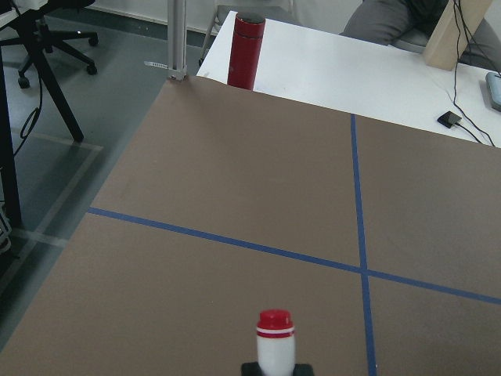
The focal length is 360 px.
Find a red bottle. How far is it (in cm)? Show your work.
Location: (249, 23)
Endpoints: (232, 48), (259, 52)
Apparent size = √((259 − 232)² + (52 − 48)²) = 27 px
Actual size ≈ 5.9 cm
Depth = focal length × actual size ÷ apparent size = 360 × 5.9 ÷ 27 = 78.7 cm
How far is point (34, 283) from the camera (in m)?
1.275
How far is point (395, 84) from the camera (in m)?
1.122
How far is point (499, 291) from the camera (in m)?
0.527
